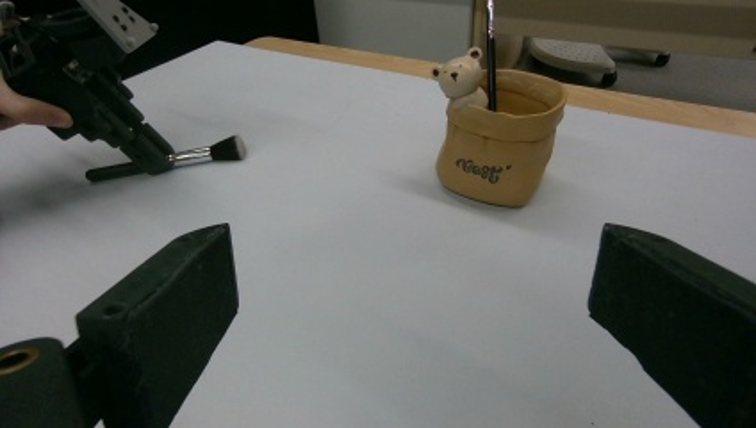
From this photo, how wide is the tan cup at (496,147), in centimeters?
Probably around 7.1 centimeters.
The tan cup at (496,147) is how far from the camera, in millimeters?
Looks like 254 millimeters.
